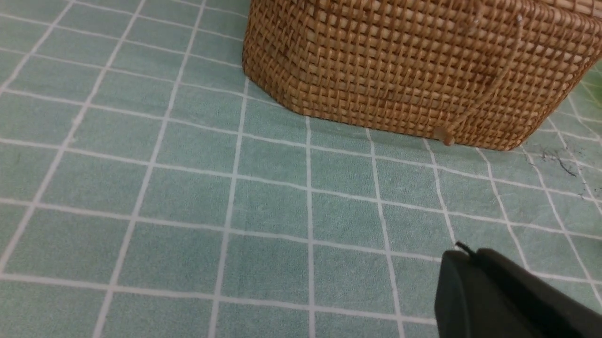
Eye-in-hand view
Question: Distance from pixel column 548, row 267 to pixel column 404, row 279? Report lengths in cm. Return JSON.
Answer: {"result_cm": 11.3}

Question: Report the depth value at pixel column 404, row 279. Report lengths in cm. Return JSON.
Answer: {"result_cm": 24.3}

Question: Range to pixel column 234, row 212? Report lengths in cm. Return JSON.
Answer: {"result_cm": 24.2}

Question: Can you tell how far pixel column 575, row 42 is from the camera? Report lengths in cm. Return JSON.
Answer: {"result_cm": 27.2}

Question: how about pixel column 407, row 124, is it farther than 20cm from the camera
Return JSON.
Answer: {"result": true}

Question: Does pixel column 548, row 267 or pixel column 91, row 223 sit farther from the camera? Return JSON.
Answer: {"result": "pixel column 548, row 267"}

